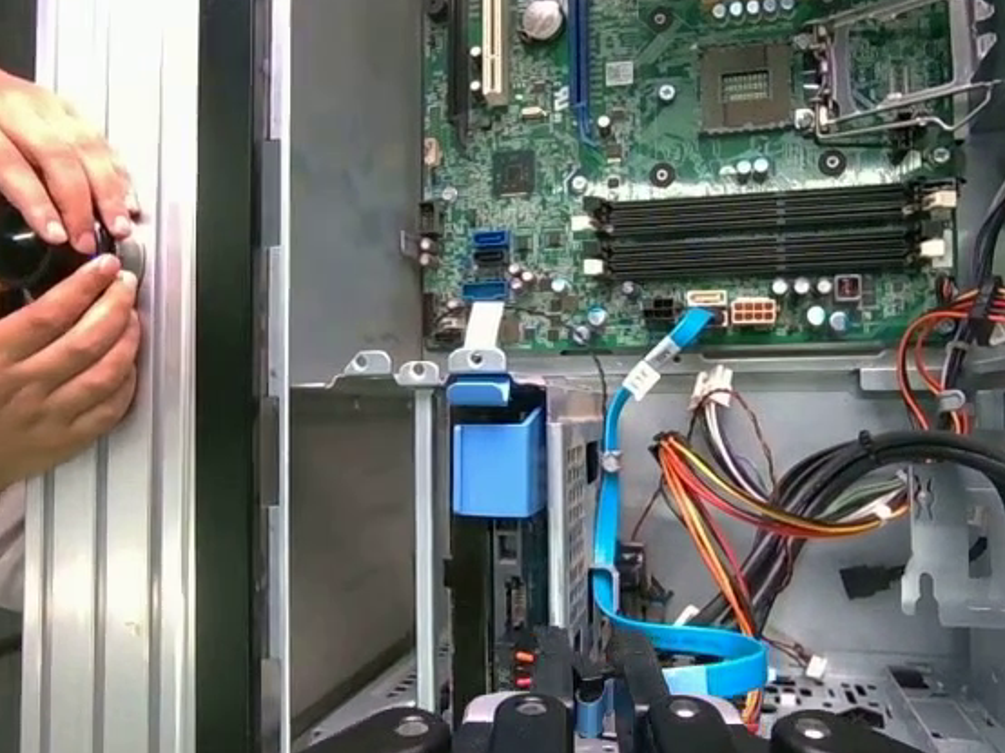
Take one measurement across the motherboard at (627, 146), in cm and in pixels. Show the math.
Physical size ~ 24.6 cm
Edges: (423, 146), (956, 146)
Size in the image = 956 - 423 = 533 px
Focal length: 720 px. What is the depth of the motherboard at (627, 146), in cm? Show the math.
Distance from the camera = focal length * physical size / size in the image = 720 * 24.6 / 533 = 33.2 cm
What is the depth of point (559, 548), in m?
0.211
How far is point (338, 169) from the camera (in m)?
0.293
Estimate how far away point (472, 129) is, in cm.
35.9
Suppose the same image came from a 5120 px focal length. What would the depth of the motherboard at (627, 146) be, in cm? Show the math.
Distance from the camera = focal length * physical size / size in the image = 5120 * 24.6 / 533 = 236.3 cm
